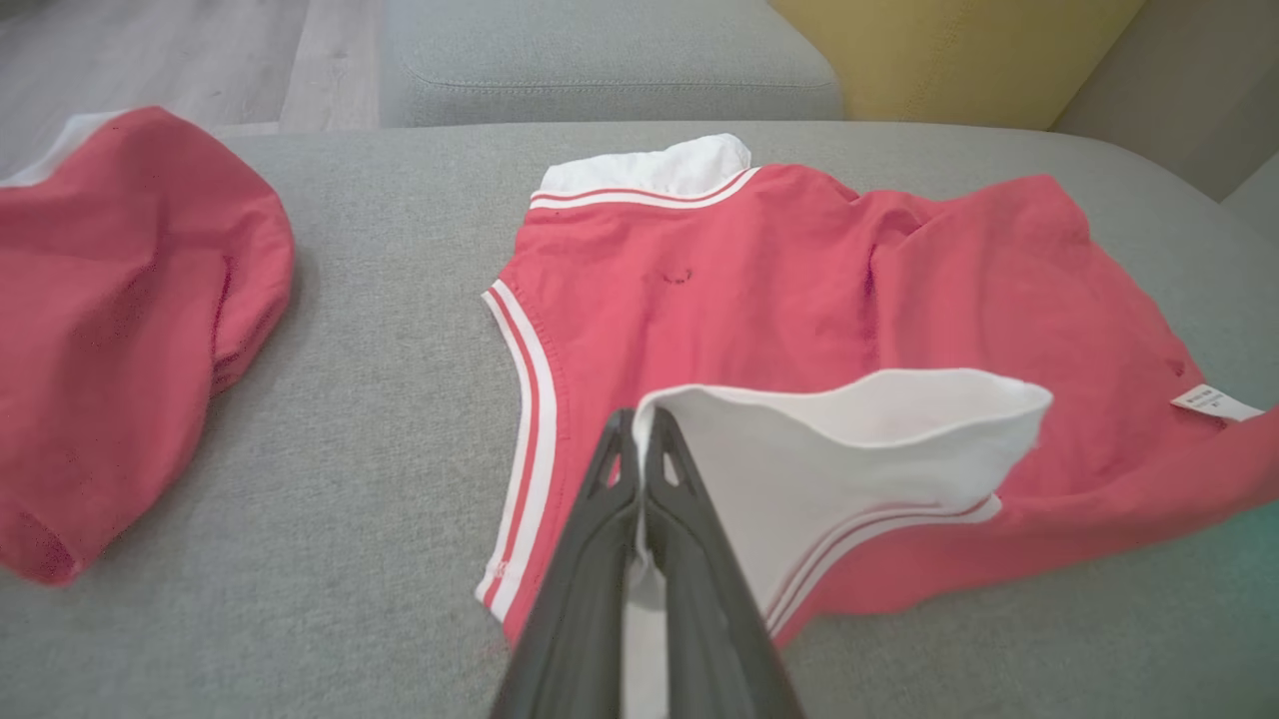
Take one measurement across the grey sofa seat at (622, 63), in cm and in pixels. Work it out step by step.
Real size ≈ 54.6 cm
Opposite edges: (381, 63), (827, 63)
Apparent size = 827 - 381 = 446 px
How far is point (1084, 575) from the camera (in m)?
0.214
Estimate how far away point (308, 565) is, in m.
0.171
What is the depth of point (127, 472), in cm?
15.9
